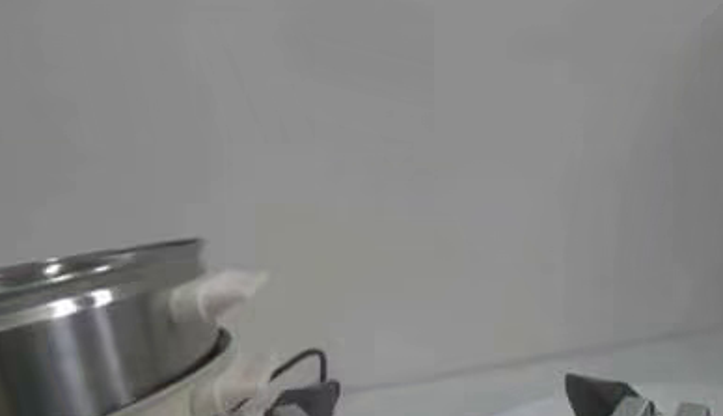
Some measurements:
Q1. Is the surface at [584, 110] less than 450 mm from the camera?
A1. no

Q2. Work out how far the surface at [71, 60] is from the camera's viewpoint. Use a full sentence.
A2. From the look of it, the surface at [71, 60] is 695 mm from the camera.

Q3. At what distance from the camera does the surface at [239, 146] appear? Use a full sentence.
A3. Seen from the camera, the surface at [239, 146] lies at a depth of 692 mm.

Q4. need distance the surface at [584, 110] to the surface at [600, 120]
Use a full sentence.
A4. As the crow flies, the surface at [584, 110] to the surface at [600, 120] is 22 mm.

